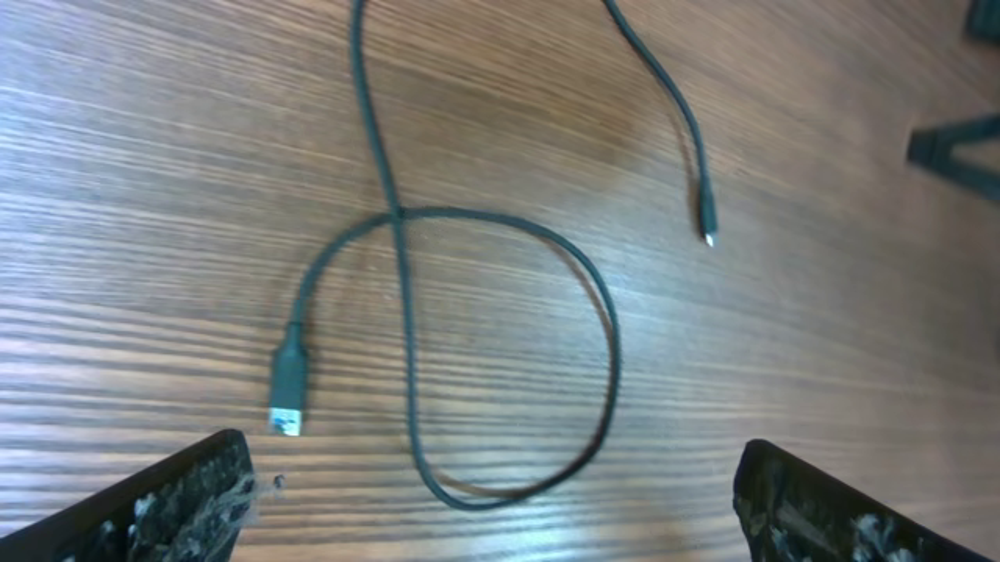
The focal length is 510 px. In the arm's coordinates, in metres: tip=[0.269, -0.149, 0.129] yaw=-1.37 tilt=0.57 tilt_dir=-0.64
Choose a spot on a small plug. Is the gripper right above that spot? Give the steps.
Small plug: pixel (289, 361)
Going straight down, the gripper lands at: (358, 332)
Error right in the picture ≈ -0.029 m
Error up in the picture ≈ -0.009 m
Picture right, in the arm's axes = (cos(yaw), sin(yaw)) = (cos(-1.37), sin(-1.37)) = (0.199, -0.980)
Picture up, in the arm's axes = (-sin(yaw), cos(yaw)) = (0.980, 0.199)
Move = error right × picture right + error up × picture up = -0.029 × (0.199, -0.980) + (-0.009) × (0.980, 0.199) = (-0.015, 0.027) m
New position = tip + move = (0.269, -0.149) + (-0.015, 0.027) = (0.254, -0.122) m
Length of the move = √((-0.015)² + 0.027²) = 0.031 m
Lined up (within 0.02 m)? 0.031 ≥ 0.02, so no
